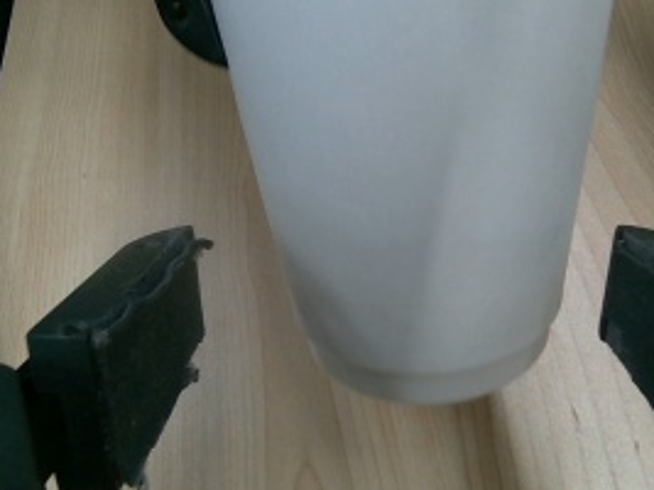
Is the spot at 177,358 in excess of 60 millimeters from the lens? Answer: Yes
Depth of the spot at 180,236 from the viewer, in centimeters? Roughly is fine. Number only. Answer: 9
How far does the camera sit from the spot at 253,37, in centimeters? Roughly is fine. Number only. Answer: 8
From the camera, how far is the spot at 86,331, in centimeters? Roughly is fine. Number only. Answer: 6
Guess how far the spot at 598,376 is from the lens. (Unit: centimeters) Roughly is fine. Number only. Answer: 15
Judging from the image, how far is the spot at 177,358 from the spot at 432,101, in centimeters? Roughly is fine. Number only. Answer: 5
